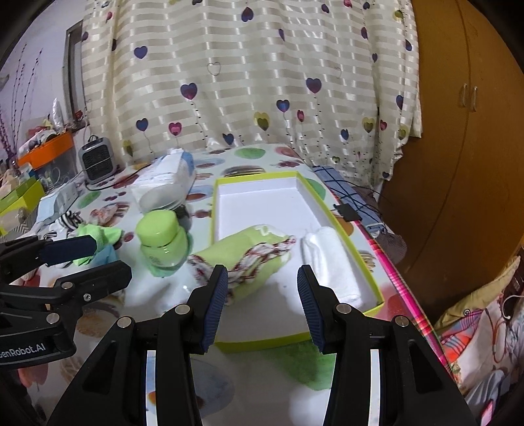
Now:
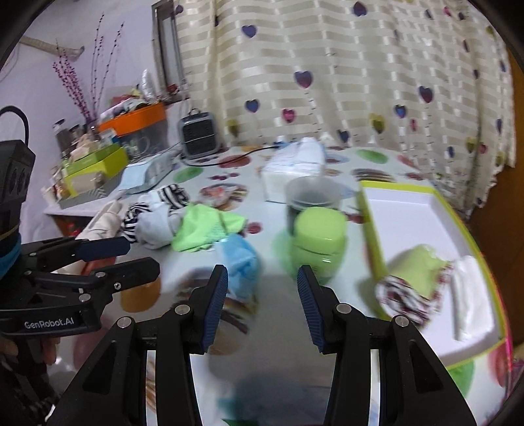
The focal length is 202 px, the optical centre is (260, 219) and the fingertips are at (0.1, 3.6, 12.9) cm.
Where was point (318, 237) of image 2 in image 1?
[150, 234]
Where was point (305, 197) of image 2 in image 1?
[157, 204]
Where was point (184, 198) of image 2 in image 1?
[78, 221]
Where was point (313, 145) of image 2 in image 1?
[175, 156]
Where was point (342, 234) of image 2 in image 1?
[169, 228]
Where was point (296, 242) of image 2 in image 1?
[141, 242]
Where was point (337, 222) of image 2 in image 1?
[166, 219]
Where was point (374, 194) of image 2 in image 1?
[231, 188]
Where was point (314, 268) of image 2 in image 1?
[158, 260]
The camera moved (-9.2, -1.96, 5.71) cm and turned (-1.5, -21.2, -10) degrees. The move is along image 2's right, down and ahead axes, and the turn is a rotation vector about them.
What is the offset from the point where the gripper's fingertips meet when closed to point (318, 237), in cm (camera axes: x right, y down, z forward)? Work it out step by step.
Same point in image 1: (150, 234)
Lens distortion: too large to triangulate
Estimated depth ~ 16.5 cm
Right of the camera ~ 4.9 cm
Down from the camera ~ 1.5 cm
Offset = (right, down, depth) - fingertips = (4.9, 1.5, 16.5) - (0.1, 3.6, 12.9) = (4.8, -2.1, 3.6) cm
Between the fingers? no
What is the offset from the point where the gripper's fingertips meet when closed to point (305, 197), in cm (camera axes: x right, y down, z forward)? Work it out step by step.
Same point in image 1: (157, 204)
Lens distortion: too large to triangulate
Estimated depth ~ 21.9 cm
Right of the camera = (x - centre x) * depth / focal length = (305 - 260) * 21.9 / 202 = 4.9 cm
Down from the camera = (y - centre y) * depth / focal length = (197 - 219) * 21.9 / 202 = -2.4 cm
Offset = (right, down, depth) - fingertips = (4.9, -2.4, 21.9) - (0.1, 3.6, 12.9) = (4.8, -6.0, 9.0) cm
Between the fingers? no
